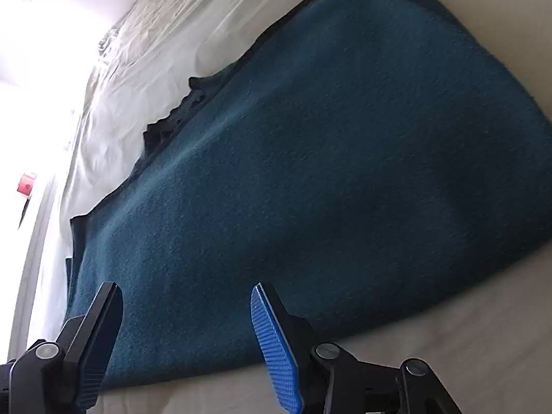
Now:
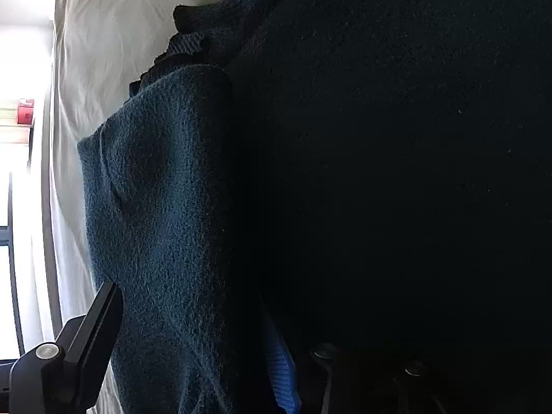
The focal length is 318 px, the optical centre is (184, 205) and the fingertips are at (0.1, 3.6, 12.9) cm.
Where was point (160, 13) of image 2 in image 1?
[179, 86]
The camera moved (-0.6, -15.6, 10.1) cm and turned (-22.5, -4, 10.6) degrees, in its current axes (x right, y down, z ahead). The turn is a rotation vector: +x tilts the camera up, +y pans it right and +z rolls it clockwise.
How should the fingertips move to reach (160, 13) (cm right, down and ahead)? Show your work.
Same point in image 1: (179, 86)
Lens distortion: too large to triangulate
Depth ≈ 23.6 cm
Right of the camera ≈ -2.1 cm
Down from the camera ≈ -16.5 cm
From the fingertips = (right, down, depth) - fingertips = (-2.1, -16.5, 23.6) - (0.1, 3.6, 12.9) = (-2.2, -20.1, 10.7) cm
Is that point where the fingertips would close? no
